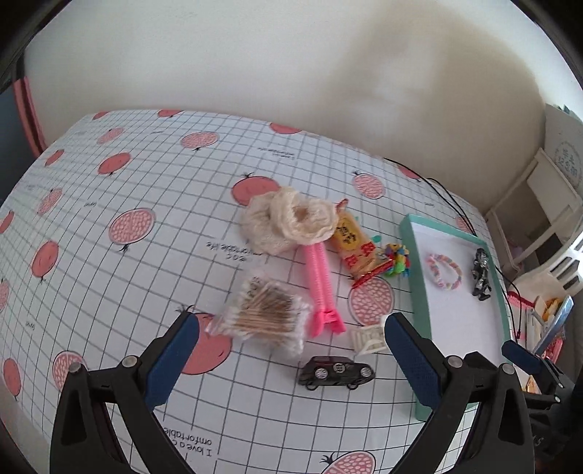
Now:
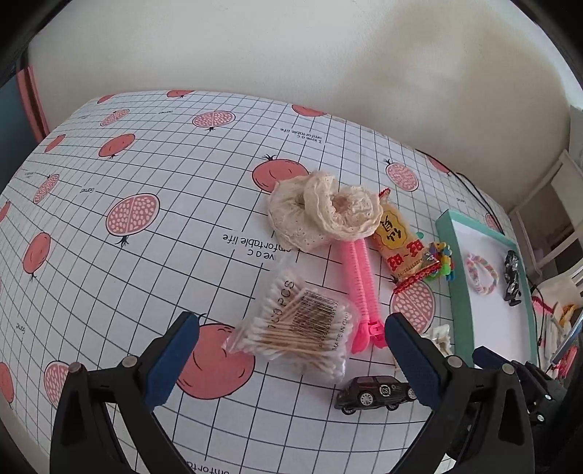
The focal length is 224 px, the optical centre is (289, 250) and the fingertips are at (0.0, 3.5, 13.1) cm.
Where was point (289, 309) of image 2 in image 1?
[256, 299]
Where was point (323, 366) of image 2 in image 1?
[284, 345]
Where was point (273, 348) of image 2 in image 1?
[245, 330]
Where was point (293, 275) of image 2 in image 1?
[261, 273]
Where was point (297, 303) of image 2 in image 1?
[262, 295]
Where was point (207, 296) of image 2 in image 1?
[194, 292]
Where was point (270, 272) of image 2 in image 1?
[243, 271]
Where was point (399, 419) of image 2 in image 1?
[360, 399]
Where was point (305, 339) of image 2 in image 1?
[269, 323]
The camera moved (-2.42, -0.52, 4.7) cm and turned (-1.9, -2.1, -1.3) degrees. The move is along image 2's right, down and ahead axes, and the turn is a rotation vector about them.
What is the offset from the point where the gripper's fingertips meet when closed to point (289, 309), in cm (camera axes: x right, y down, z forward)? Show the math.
Same point in image 1: (256, 299)
Lens distortion: small
Without the rotation = (256, 299) rotated by (1.9, 2.1, 1.3) degrees = (264, 290)
Parallax in x = 264 − 289 = -25 px
Pixels from centre = 264 − 289 = -25 px
Depth = (focal length × move right − pixels from centre × move ahead) / parallax = (224 × (-2.42) − (-25) × 4.7) / (-25) = (-542.08 − (-117.5)) / (-25) = -424.58 / (-25) = 17.0 cm
Right of the camera = (x − centre x) × depth / focal length = (289 − 289) × 17.0 / 224 = 0.0 cm
Down from the camera = (y − centre y) × depth / focal length = (309 − 250) × 17.0 / 224 = 4.5 cm
From the fingertips = (right, down, depth) − fingertips = (0.0, 4.5, 17.0) − (0.0, 3.5, 13.1) = (0.0, 1.0, 3.9) cm
Is that point where the fingertips would close? no
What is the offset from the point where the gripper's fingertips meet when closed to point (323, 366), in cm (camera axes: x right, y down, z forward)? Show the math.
Same point in image 1: (284, 345)
Lens distortion: too large to triangulate
Depth ≈ 15.4 cm
Right of the camera ≈ 2.6 cm
Down from the camera ≈ 8.9 cm
From the fingertips = (right, down, depth) − fingertips = (2.6, 8.9, 15.4) − (0.0, 3.5, 13.1) = (2.6, 5.4, 2.3) cm
Is that point where the fingertips would close? no
